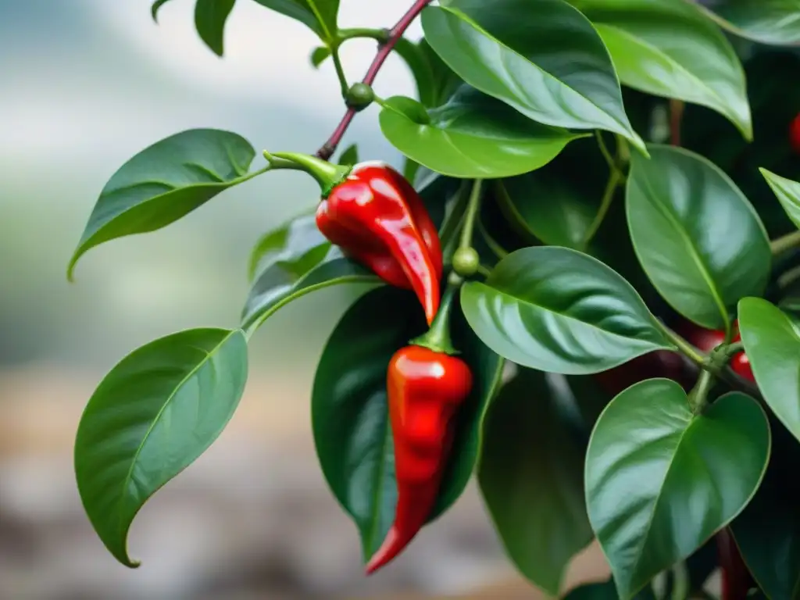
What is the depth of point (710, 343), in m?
0.695
